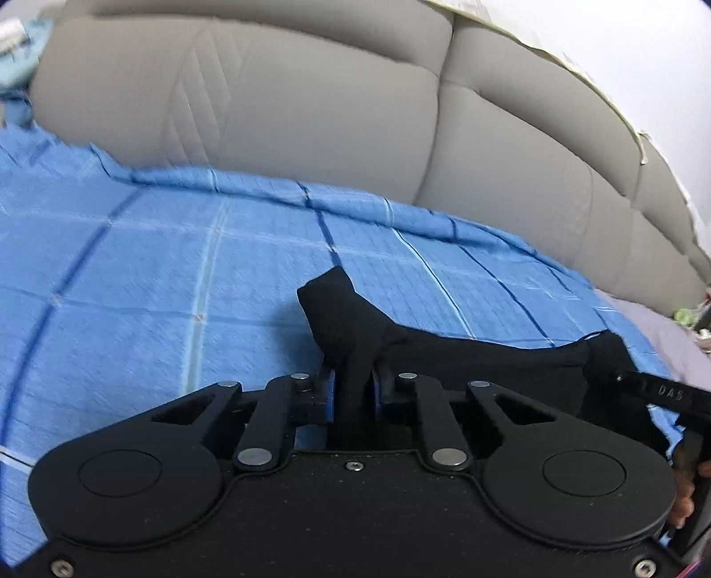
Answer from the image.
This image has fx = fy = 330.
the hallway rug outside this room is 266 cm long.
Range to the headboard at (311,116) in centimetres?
38.1 cm

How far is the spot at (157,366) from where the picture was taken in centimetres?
13.5 cm

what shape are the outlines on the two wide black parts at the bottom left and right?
oval, nearly round

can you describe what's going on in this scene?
a black gripper is in front of a dark item bunched up on a bed with a blue checked sheet. a hand at the right edge holds another black device near the other end of the item. a grey padded headboard runs along the back.

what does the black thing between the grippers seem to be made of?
soft fabric

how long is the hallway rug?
266 cm

